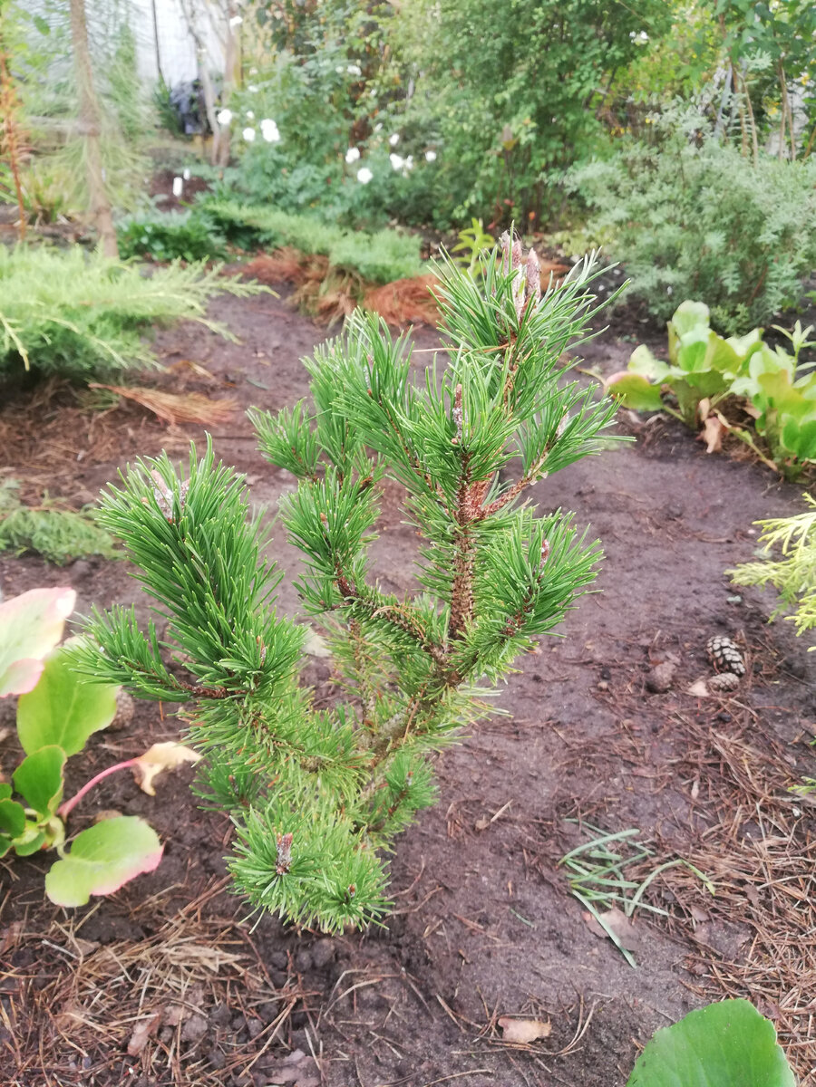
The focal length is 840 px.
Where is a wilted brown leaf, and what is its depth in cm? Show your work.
Pixel: (160, 763)
Opposite edges: (135, 777), (187, 746)
Span in pixels = √((187 - 135)² + (777 - 746)²) = 61 px
True span ≈ 4.5 cm
Distance from the camera = focal length · true span / span in pixels = 840 · 4.5 / 61 = 62.0 cm
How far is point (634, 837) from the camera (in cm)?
63.3
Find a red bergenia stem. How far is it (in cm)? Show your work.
Pixel: (91, 784)
Opposite edges: (56, 813), (137, 759)
Span in pixels = √((137 - 56)² + (813 - 759)²) = 97 px
True span ≈ 6.9 cm
Distance from the camera = focal length · true span / span in pixels = 840 · 6.9 / 97 = 59.8 cm
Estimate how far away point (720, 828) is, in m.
0.644
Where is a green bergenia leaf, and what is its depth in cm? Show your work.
Pixel: (103, 860)
Opposite edges: (47, 893), (154, 831)
Span in pixels = √((154 - 47)² + (893 - 831)²) = 124 px
True span ≈ 8.1 cm
Distance from the camera = focal length · true span / span in pixels = 840 · 8.1 / 124 = 54.9 cm
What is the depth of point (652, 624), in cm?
84.3
